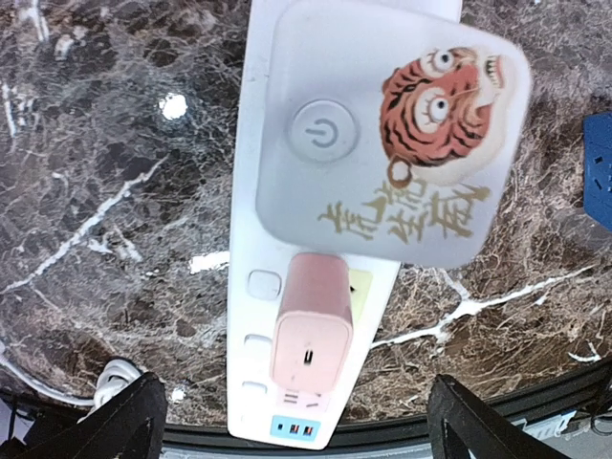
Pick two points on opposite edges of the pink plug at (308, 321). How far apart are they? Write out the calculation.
Real size ≈ 2.5 cm
Endpoints: (278, 317), (352, 329)
Apparent size = √((352 - 278)² + (329 - 317)²) = 75 px
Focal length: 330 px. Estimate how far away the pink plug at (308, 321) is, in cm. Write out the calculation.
Depth = focal length × real size / apparent size = 330 × 2.5 / 75 = 11.0 cm
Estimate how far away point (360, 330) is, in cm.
15.8
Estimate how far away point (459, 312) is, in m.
0.184
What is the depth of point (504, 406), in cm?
22.5
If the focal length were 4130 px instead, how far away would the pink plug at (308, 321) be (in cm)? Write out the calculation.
Depth = focal length × real size / apparent size = 4130 × 2.5 / 75 = 137.7 cm
